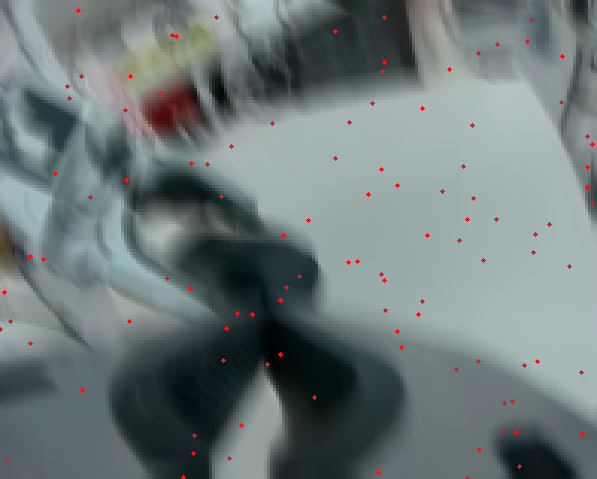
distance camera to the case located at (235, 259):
0.175 metres
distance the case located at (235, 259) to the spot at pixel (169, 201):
0.086 metres
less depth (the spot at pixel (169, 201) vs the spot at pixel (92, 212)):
the spot at pixel (92, 212)
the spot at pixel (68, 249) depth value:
0.105 metres
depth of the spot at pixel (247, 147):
0.503 metres
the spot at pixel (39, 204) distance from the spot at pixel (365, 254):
0.231 metres
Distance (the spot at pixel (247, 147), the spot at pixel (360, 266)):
0.407 metres
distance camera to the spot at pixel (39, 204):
0.082 metres
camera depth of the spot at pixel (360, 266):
0.209 metres
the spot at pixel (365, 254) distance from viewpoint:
0.214 metres
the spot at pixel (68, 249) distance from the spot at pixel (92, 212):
0.026 metres
